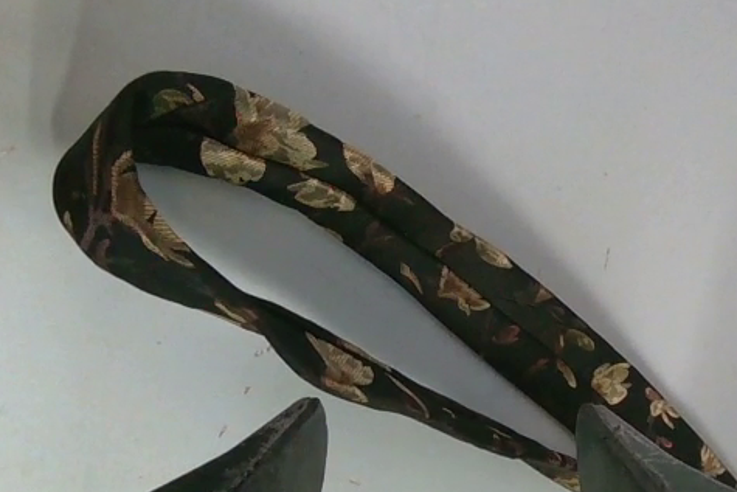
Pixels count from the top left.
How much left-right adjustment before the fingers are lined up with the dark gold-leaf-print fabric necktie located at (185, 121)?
Roughly 6.6 centimetres to the left.
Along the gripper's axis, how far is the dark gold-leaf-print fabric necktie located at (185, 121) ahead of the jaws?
Looks like 6.7 centimetres.
